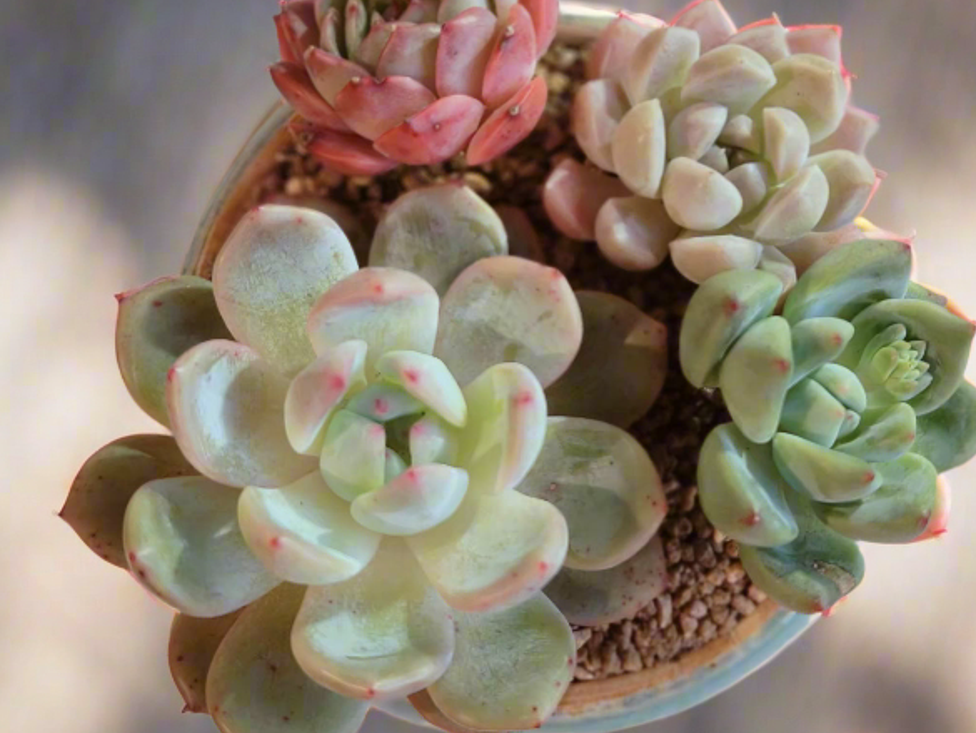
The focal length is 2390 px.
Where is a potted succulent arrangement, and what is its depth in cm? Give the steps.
Location: (521, 366)
Edges: (157, 595), (876, 121)
Apparent size = √((876 − 157)² + (595 − 121)²) = 861 px
Actual size ≈ 10.5 cm
Depth = focal length × actual size / apparent size = 2390 × 10.5 / 861 = 29.1 cm
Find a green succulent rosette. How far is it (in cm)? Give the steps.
Location: (379, 475)
Edges: (100, 551), (656, 391)
Apparent size = √((656 − 100)² + (551 − 391)²) = 579 px
Actual size ≈ 6.9 cm
Depth = focal length × actual size / apparent size = 2390 × 6.9 / 579 = 28.5 cm
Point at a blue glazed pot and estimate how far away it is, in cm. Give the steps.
Location: (586, 693)
Edges: (266, 114), (686, 705)
Apparent size = √((686 − 266)² + (705 − 114)²) = 725 px
Actual size ≈ 10.0 cm
Depth = focal length × actual size / apparent size = 2390 × 10.0 / 725 = 33.0 cm
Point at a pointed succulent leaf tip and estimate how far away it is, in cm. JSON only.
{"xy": [276, 692], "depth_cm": 28.8}
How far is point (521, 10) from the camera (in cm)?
29.4
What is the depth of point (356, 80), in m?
0.29
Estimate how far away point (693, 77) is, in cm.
29.9
